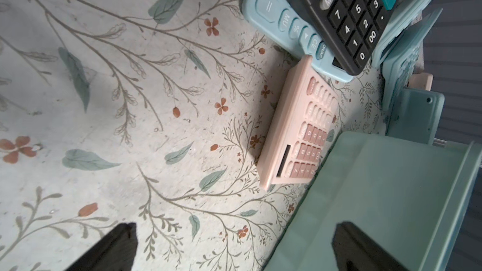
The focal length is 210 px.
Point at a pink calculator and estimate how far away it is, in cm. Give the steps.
Pixel: (291, 155)
Edges: (282, 183), (318, 75)
Apparent span = √((318 - 282)² + (183 - 75)²) = 114 px
True span ≈ 11.3 cm
Depth = focal length × true span / apparent span = 210 × 11.3 / 114 = 20.8 cm
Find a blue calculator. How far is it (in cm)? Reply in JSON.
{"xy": [266, 9], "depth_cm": 17.5}
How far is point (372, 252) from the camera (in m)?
0.074
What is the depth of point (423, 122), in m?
0.373
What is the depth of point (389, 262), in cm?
6.9
